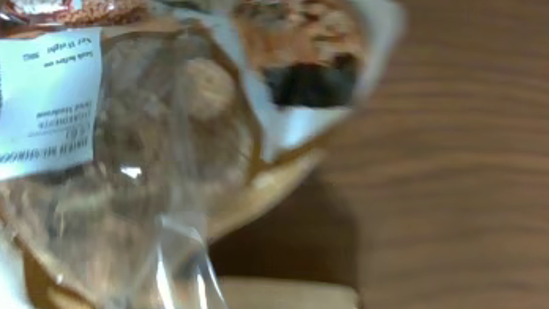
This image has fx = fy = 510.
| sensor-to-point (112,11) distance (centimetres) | 13.8 |
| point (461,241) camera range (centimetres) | 21.4 |
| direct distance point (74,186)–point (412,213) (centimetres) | 13.3 |
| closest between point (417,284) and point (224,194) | point (224,194) |
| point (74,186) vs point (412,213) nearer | point (74,186) |
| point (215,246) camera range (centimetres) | 19.8 |
